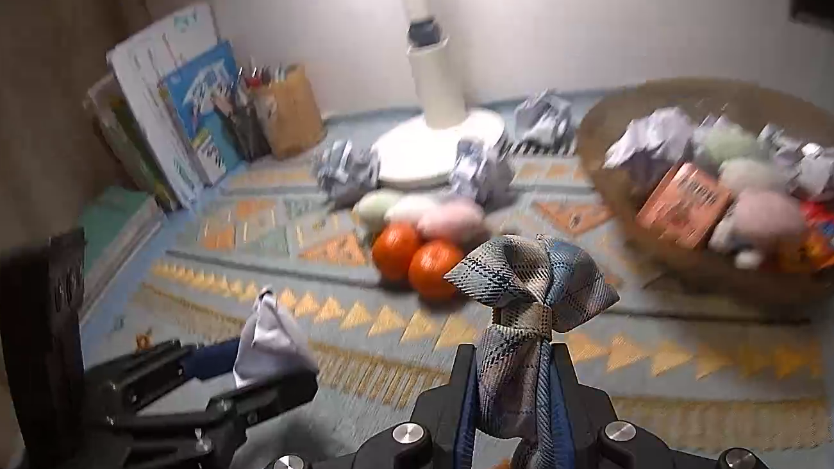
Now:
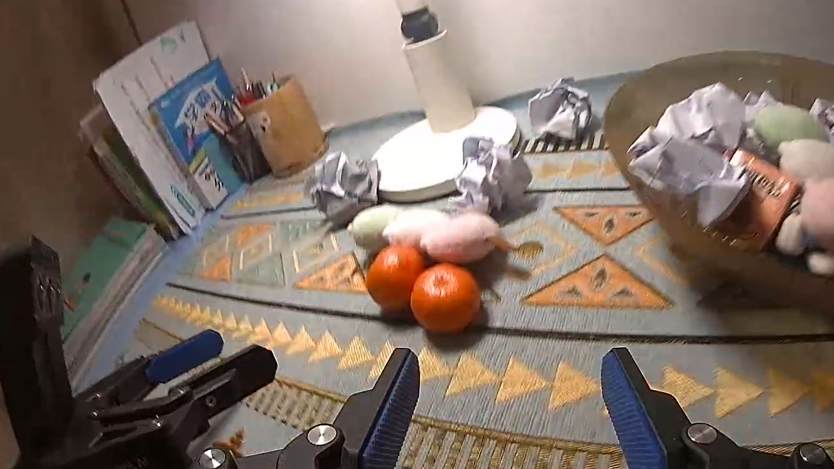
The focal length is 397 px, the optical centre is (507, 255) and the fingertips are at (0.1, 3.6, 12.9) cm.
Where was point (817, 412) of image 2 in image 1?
[740, 379]
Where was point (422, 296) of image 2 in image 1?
[418, 269]
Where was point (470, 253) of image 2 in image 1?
[461, 237]
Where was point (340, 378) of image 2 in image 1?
[343, 335]
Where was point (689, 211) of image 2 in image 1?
[641, 212]
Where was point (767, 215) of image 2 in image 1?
[703, 218]
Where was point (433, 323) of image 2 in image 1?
[426, 290]
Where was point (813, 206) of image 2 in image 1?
[744, 213]
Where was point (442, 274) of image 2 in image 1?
[435, 252]
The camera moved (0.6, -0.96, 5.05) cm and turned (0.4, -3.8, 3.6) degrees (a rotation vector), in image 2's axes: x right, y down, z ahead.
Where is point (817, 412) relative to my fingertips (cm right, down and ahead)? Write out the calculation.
Match in image 1: (740, 379)
Lens distortion: too large to triangulate
Estimated depth ≈ 13.2 cm
Right of the camera ≈ 14.5 cm
Down from the camera ≈ 7.3 cm
From the fingertips = (right, down, depth) - fingertips = (14.5, 7.3, 13.2) - (0.1, 3.6, 12.9) = (14.4, 3.7, 0.3) cm
Between the fingers? no
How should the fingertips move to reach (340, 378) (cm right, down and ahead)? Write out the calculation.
Match in image 1: (343, 335)
Lens distortion: too large to triangulate
Estimated depth ≈ 21.9 cm
Right of the camera ≈ -10.2 cm
Down from the camera ≈ 7.5 cm
From the fingertips = (right, down, depth) - fingertips = (-10.2, 7.5, 21.9) - (0.1, 3.6, 12.9) = (-10.3, 3.9, 9.0) cm
Between the fingers? no
